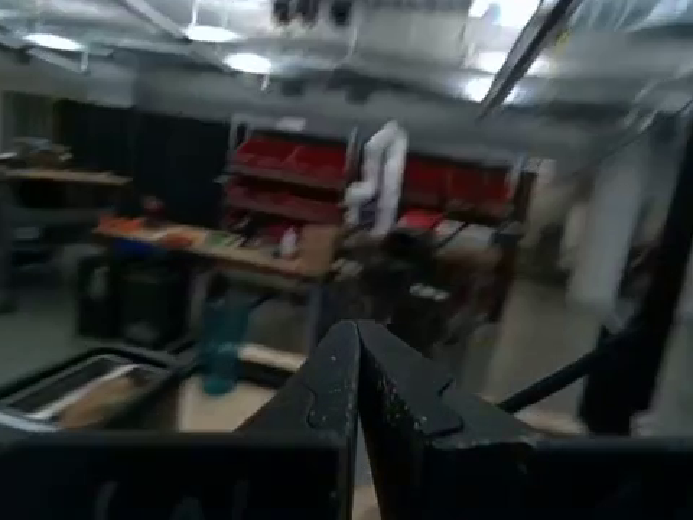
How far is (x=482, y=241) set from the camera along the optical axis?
104.73 inches

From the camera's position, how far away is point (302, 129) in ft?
13.551

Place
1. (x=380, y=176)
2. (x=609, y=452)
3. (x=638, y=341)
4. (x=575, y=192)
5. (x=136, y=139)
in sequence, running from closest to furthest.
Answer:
(x=609, y=452)
(x=638, y=341)
(x=380, y=176)
(x=136, y=139)
(x=575, y=192)

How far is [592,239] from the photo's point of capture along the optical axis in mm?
4503

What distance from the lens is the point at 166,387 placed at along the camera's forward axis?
466 mm

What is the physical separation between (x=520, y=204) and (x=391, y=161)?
4.902 ft

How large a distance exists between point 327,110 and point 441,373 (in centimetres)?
475.2

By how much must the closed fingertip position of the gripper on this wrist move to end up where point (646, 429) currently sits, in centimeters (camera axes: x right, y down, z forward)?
(45.2, 23.9, 62.1)

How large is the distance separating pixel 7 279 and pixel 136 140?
162.0cm

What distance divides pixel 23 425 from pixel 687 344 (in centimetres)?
537.5

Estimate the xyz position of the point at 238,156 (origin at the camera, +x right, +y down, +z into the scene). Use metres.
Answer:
(-0.928, -0.886, 3.980)

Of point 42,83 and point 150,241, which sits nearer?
point 150,241

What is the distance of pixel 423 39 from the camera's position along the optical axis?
3952 mm

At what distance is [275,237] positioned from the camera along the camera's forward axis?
3.372m

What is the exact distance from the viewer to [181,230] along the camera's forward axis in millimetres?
3357

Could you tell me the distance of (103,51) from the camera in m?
4.553

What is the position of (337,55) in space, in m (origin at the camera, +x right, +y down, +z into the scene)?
(-0.088, -1.792, 4.111)

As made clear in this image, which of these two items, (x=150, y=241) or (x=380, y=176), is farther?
(x=150, y=241)

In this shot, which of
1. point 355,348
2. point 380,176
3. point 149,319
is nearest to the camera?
point 355,348

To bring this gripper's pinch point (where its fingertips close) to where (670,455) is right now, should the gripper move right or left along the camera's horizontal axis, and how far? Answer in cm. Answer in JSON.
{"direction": "right", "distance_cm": 2.0}

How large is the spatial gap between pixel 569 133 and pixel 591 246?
3.522ft

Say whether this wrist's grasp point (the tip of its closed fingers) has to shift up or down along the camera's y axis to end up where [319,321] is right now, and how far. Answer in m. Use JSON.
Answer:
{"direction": "down", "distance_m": 0.400}

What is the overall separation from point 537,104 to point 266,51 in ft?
8.380

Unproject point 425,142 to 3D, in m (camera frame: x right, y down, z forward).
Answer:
(0.753, -1.136, 4.576)

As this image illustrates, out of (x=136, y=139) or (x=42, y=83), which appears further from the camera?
(x=42, y=83)

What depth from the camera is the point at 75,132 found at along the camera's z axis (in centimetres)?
415.0

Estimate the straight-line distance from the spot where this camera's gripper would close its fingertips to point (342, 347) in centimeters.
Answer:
2.1
